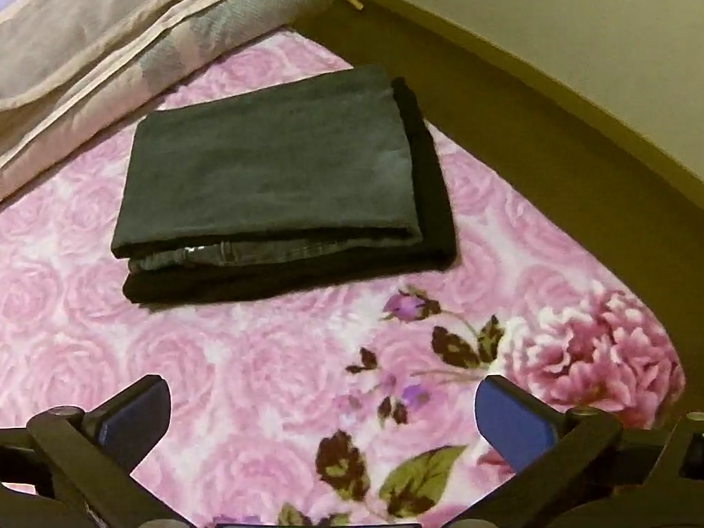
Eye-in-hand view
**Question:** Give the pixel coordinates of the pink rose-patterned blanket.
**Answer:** (248, 364)

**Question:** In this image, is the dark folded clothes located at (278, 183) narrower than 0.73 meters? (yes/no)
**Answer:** yes

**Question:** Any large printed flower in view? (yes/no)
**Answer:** yes

